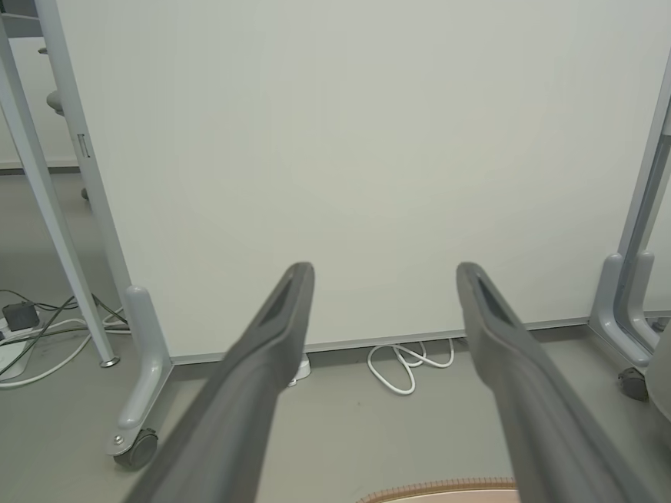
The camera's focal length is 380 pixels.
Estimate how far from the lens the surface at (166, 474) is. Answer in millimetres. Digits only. 58
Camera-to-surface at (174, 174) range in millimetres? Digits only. 655
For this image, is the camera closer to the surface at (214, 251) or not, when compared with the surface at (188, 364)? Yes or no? Yes
